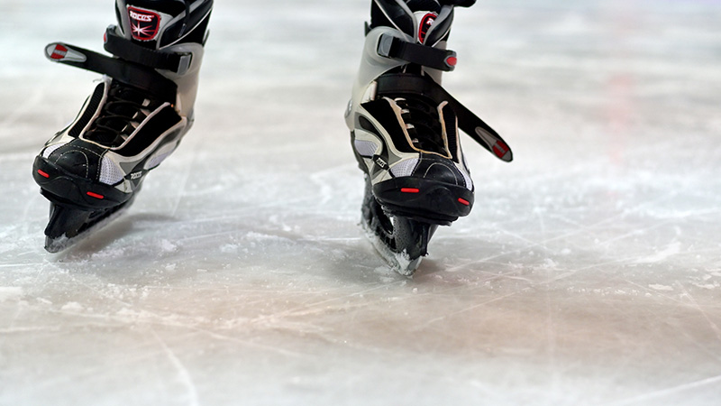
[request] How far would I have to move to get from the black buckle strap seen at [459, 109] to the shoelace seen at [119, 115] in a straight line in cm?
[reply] about 36 cm
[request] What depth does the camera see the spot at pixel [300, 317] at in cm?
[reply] about 106 cm
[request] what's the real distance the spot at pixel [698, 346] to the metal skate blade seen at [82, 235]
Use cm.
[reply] about 63 cm
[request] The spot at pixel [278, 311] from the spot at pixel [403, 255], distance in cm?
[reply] about 17 cm
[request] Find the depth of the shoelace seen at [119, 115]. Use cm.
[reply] about 124 cm
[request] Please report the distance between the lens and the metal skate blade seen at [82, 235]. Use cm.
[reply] about 124 cm
